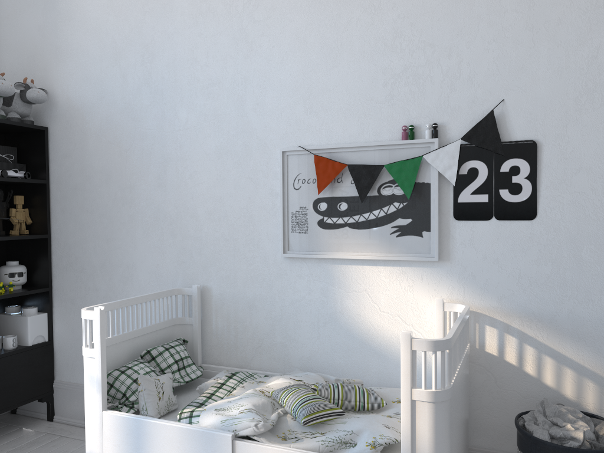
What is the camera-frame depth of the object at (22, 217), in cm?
294.4
